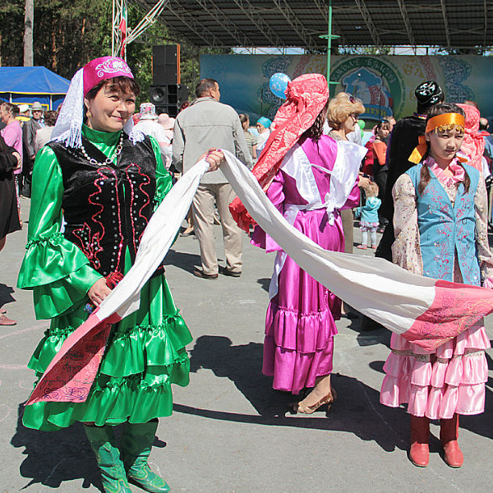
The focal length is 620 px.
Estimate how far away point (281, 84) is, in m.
4.469
